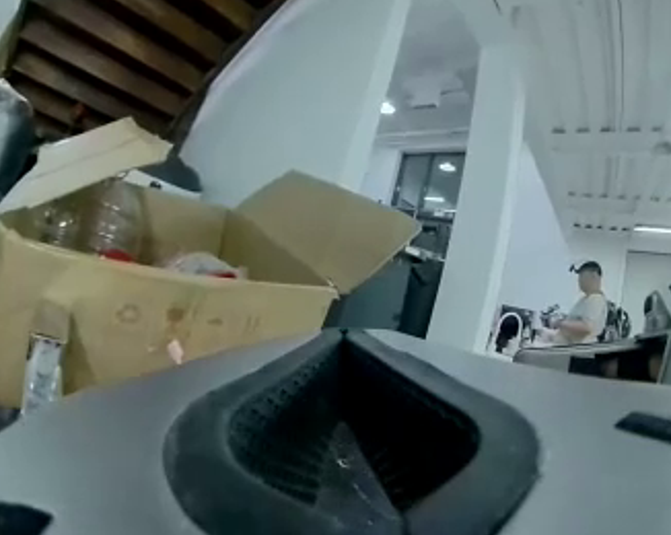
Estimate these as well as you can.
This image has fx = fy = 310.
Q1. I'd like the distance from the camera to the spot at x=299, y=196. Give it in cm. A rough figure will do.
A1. ~91 cm

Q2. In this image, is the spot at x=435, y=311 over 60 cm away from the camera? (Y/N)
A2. Y

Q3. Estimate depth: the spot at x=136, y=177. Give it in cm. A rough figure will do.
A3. ~105 cm

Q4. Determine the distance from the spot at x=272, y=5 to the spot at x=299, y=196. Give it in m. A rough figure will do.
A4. ~1.22 m

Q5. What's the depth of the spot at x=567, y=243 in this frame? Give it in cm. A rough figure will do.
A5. ~454 cm

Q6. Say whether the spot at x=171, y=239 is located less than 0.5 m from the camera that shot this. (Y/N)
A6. N

